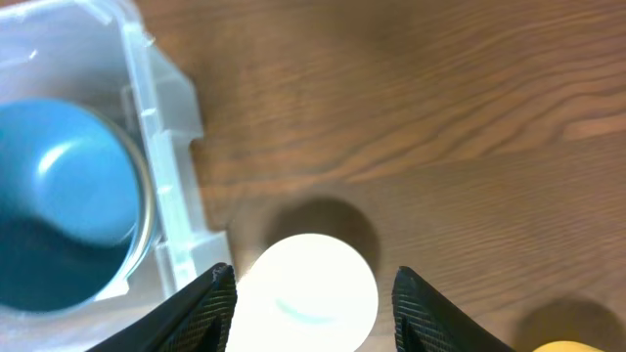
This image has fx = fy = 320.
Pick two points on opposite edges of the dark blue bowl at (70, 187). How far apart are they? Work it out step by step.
Physical size ≈ 15.5 cm
Edge pixels: (70, 105), (70, 306)
Size in pixels = 306 - 105 = 201 px
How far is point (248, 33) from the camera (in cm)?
33.1
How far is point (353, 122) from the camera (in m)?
0.328
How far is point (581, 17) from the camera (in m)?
0.317
